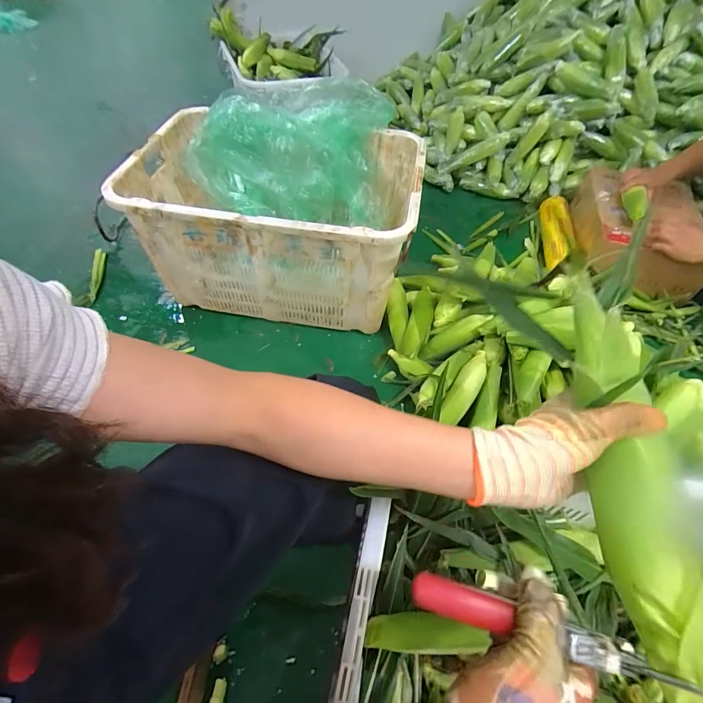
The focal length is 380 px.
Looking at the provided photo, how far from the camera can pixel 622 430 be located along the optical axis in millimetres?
277

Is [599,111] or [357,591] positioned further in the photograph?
[599,111]

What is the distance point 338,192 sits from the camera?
1.01m

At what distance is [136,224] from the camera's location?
86.2 centimetres

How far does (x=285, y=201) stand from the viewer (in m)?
1.00

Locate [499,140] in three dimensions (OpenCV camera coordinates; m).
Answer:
(0.549, -0.784, 1.428)

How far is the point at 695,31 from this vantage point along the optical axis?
135.9 centimetres

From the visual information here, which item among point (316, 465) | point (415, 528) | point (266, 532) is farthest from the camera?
point (415, 528)

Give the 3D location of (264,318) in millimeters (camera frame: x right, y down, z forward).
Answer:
(-245, -92, 1084)

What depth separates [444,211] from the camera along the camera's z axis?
59.88 inches

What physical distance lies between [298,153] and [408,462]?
2.676ft

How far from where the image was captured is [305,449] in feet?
1.04

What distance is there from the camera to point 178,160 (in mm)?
1081

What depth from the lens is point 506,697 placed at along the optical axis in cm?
22.7

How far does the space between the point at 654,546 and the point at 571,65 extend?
1.65 metres

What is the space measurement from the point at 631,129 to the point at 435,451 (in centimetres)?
179.0

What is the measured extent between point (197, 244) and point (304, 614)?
78.3 cm

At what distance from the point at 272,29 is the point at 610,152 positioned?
4.537ft

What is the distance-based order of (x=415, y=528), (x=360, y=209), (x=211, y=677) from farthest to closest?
1. (x=360, y=209)
2. (x=211, y=677)
3. (x=415, y=528)

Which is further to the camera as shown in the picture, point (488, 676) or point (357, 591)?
point (357, 591)

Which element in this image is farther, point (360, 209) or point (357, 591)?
point (360, 209)

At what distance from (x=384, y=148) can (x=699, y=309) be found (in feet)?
3.21

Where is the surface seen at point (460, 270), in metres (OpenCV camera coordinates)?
(0.338, -0.252, 1.189)
